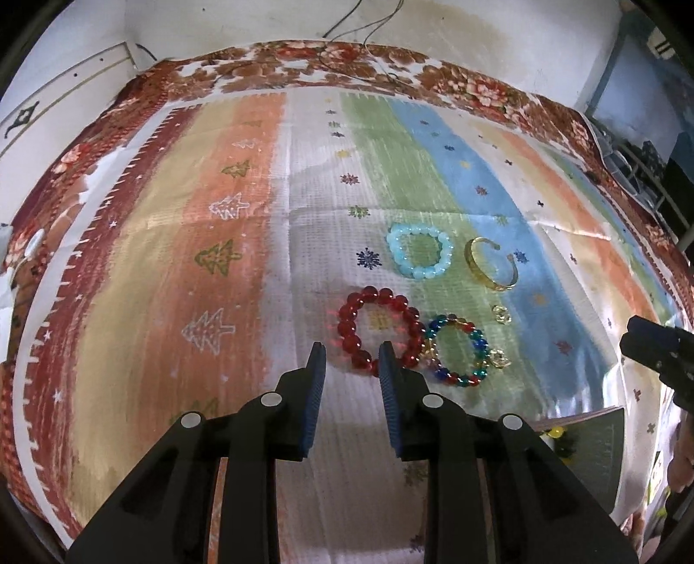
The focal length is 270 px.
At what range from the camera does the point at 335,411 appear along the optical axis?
0.158m

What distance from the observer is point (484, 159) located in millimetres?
397

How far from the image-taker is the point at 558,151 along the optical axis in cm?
64.4

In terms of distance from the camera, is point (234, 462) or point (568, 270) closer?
point (234, 462)

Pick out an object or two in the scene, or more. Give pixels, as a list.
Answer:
- yellow-and-black bead bracelet (557, 434)
- red bead bracelet (379, 334)
- multicolour bead bracelet (460, 353)
- light blue bead bracelet (420, 255)
- gold bangle (492, 264)

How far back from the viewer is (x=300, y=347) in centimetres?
17.9

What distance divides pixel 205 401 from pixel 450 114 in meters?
0.707

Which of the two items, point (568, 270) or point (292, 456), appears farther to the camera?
point (568, 270)

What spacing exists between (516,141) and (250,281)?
0.723 metres

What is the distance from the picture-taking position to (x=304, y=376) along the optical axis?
0.094 m

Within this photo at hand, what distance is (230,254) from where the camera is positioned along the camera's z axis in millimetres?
212

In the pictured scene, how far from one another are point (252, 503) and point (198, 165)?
1.198 ft

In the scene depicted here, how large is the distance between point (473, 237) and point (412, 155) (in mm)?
166

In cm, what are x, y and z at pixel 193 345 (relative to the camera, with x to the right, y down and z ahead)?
(-11.2, 4.2, 16.2)

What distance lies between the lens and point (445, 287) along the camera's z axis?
0.761 feet

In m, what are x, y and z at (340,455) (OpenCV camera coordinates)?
(-0.007, 0.105, 0.141)

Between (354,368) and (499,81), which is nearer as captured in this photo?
(354,368)

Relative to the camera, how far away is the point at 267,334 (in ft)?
0.589
